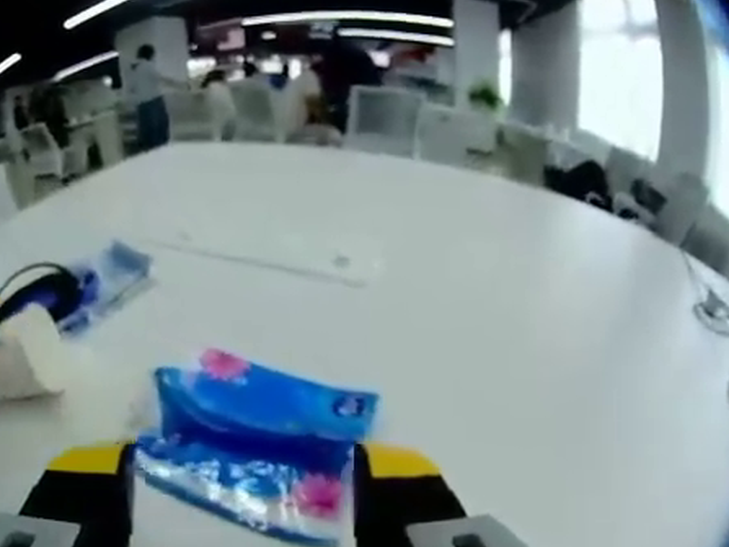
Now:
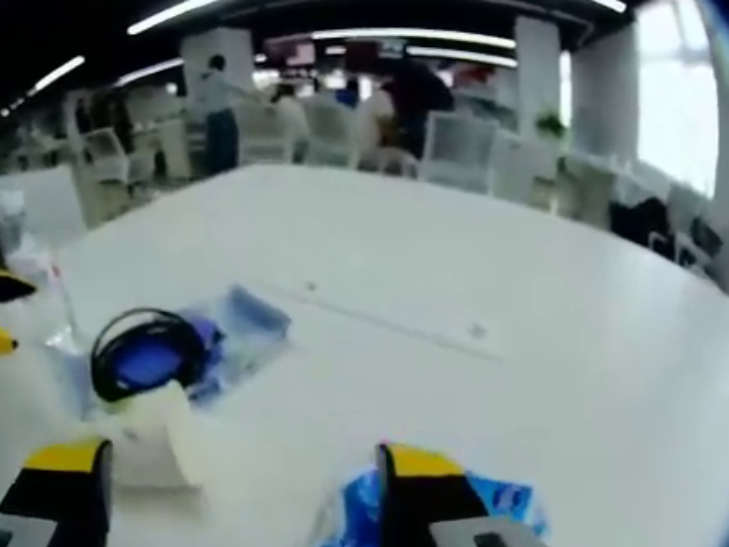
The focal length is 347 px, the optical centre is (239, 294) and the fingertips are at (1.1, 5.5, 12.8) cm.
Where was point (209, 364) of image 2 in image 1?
[83, 302]
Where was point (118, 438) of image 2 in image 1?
out of view
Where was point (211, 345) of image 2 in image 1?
[84, 285]
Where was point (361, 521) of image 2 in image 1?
[176, 413]
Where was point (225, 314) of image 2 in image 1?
[105, 264]
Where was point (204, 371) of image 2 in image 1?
[77, 308]
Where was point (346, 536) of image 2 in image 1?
[165, 427]
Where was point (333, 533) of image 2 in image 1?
[152, 423]
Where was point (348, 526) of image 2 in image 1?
[163, 417]
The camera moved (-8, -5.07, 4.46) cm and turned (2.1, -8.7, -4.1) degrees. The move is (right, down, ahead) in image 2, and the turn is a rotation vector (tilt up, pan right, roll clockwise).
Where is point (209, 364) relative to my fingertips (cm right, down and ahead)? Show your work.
Same point in image 1: (83, 302)
Lens distortion: too large to triangulate
Estimated depth: about 29.2 cm
Right of the camera = (x - centre x) * depth / focal length = (209 - 239) * 29.2 / 347 = -2.5 cm
Down from the camera = (y - centre y) * depth / focal length = (364 - 294) * 29.2 / 347 = 5.9 cm
Offset = (right, down, depth) - fingertips = (-2.5, 5.9, 29.2) - (1.1, 5.5, 12.8) = (-3.6, 0.4, 16.4) cm
Is that point where the fingertips would close? no
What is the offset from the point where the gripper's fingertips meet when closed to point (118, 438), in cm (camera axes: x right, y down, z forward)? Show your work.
Same point in image 1: out of view, so can't triangulate
Estimated depth: about 18.5 cm
Right of the camera: about -7.2 cm
Down from the camera: about 8.6 cm
Offset = (right, down, depth) - fingertips = (-7.2, 8.6, 18.5) - (1.1, 5.5, 12.8) = (-8.3, 3.1, 5.7) cm
Is that point where the fingertips would close? no
